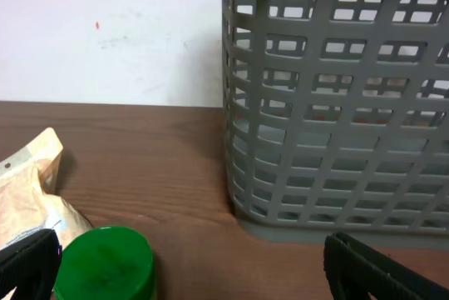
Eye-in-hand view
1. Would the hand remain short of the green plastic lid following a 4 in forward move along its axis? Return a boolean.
false
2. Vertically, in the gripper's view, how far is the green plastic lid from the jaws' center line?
3.0 in down
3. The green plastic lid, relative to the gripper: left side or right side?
left
